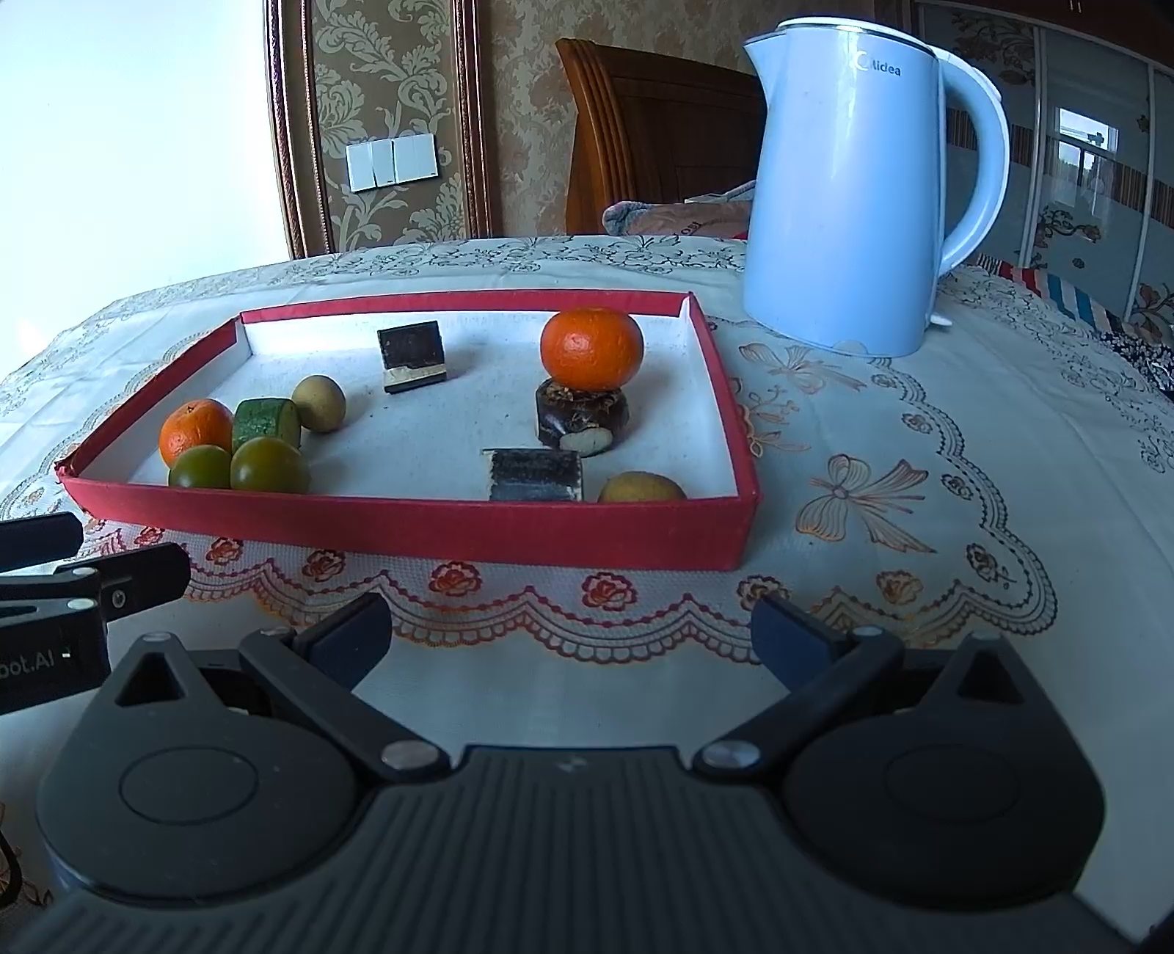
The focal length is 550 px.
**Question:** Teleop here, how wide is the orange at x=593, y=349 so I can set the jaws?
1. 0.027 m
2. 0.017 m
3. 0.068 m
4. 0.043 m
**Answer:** 4

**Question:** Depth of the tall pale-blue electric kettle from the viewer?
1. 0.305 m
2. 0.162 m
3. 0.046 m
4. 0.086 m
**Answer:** 1

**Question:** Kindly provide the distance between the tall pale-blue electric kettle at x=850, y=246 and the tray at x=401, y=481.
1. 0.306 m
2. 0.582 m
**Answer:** 1

